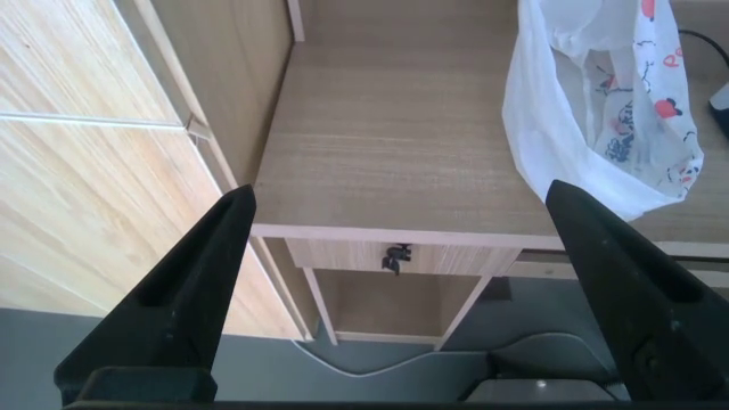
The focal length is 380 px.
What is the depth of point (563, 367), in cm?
100.6
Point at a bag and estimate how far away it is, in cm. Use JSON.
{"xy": [592, 103], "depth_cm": 50.6}
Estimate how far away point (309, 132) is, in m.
0.479
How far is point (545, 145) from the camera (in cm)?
37.6
